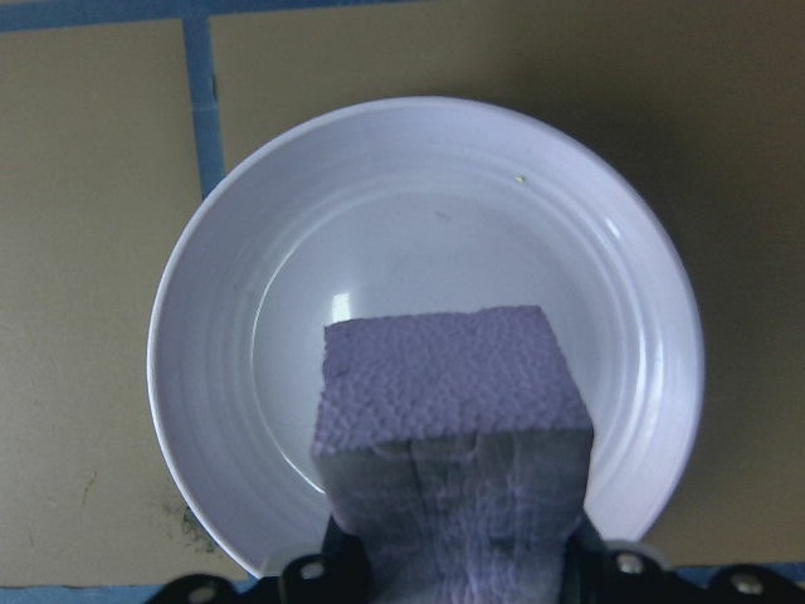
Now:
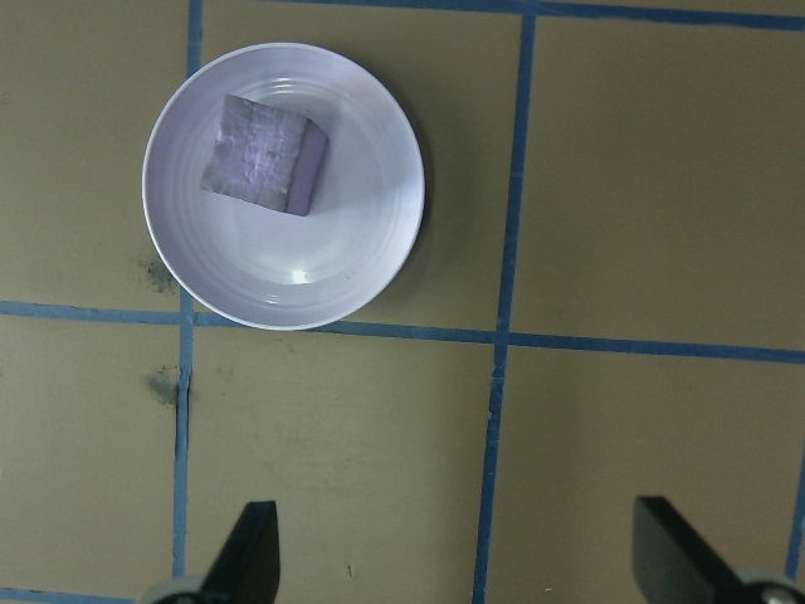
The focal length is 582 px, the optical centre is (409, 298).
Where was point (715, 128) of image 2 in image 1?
out of view
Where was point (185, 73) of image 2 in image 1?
[196, 165]
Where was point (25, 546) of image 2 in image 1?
out of view
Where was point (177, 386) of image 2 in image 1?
out of view
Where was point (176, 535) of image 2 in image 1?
out of view
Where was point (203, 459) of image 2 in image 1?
out of view
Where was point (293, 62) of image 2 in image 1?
[412, 127]
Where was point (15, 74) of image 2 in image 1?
out of view
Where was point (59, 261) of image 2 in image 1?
[28, 517]
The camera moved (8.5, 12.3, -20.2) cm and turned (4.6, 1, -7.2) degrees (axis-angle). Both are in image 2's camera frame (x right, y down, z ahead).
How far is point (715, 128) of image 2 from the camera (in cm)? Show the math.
In image 1: out of view, so can't triangulate
Depth by eye ≈ 41.8 cm
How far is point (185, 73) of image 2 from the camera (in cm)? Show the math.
In image 1: (196, 165)
Lens distortion: small
Without the rotation = (196, 165) rotated by (-4.6, -1, 7.2) degrees = (203, 187)
Disparity in y = 187 − 73 = 114 px
Pixels from centre = 187 − 298 = -111 px
Depth = (focal length × move down − pixels from centre × move ahead) ÷ disparity = (582 × 12.3 − (-111) × (-20.2)) ÷ 114 = (7158.6 − 2242.2) ÷ 114 = 4916.4 ÷ 114 = 43.1 cm
